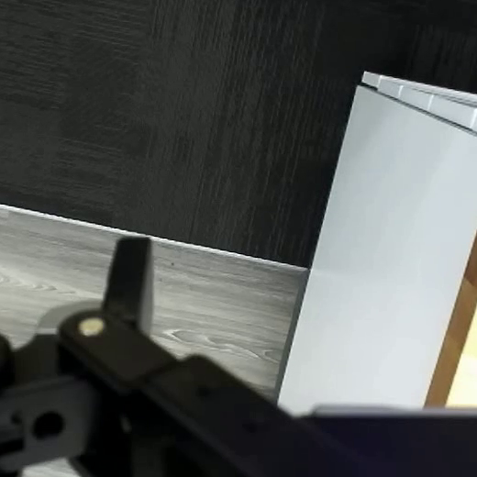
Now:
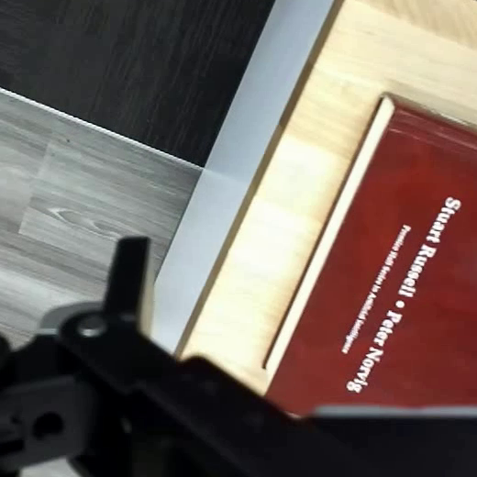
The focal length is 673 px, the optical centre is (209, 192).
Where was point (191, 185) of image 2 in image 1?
[298, 287]
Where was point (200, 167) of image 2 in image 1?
[304, 268]
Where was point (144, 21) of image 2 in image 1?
[227, 141]
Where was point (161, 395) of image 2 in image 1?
on the gripper
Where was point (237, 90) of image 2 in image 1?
[325, 188]
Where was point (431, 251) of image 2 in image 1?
out of view
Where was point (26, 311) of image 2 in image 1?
hidden
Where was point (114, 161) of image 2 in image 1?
[218, 276]
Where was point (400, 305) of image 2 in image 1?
out of view
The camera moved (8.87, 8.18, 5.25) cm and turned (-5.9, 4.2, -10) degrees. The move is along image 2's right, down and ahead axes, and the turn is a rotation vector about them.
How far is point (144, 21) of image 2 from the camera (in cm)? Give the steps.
In image 1: (227, 141)
Lens distortion: small
Corrected for the turn = (227, 141) rotated by (5.9, -4.2, 10) degrees = (193, 70)
Parallax in x = 193 - 144 = 49 px
Pixels from centre = 193 - 209 = -16 px
Depth = (focal length * move right - pixels from centre * move ahead) / parallax = (673 * 8.87 - (-16) * 5.25) / 49 = (5969.51 - (-84)) / 49 = 6053.51 / 49 = 123.5 cm
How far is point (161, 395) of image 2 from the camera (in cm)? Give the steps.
In image 1: it moves with the camera, so can't triangulate
Depth by eye ≈ 9.0 cm
